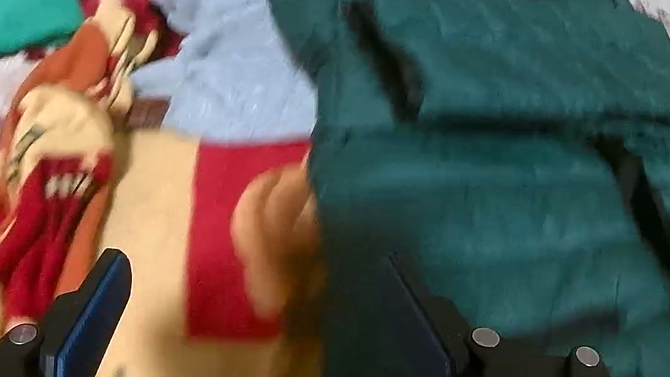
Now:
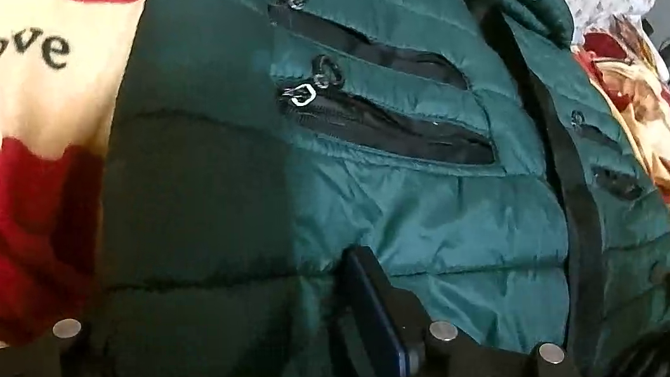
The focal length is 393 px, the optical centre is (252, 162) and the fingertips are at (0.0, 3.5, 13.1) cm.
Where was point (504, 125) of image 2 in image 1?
[652, 350]
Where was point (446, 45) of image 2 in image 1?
[598, 288]
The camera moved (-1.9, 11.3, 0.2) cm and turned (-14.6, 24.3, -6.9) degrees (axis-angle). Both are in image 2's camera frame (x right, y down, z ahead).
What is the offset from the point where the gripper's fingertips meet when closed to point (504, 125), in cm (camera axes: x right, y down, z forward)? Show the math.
In image 1: (652, 350)
Lens distortion: too large to triangulate
Estimated depth ≈ 18.5 cm
Right of the camera ≈ 14.0 cm
Down from the camera ≈ -2.1 cm
From the fingertips = (right, down, depth) - fingertips = (14.0, -2.1, 18.5) - (0.0, 3.5, 13.1) = (14.0, -5.6, 5.4) cm
Between the fingers? no
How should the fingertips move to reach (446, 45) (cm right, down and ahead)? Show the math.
In image 1: (598, 288)
Lens distortion: too large to triangulate
Estimated depth ≈ 20.9 cm
Right of the camera ≈ 11.7 cm
Down from the camera ≈ -7.1 cm
From the fingertips = (right, down, depth) - fingertips = (11.7, -7.1, 20.9) - (0.0, 3.5, 13.1) = (11.7, -10.6, 7.8) cm
Between the fingers? no
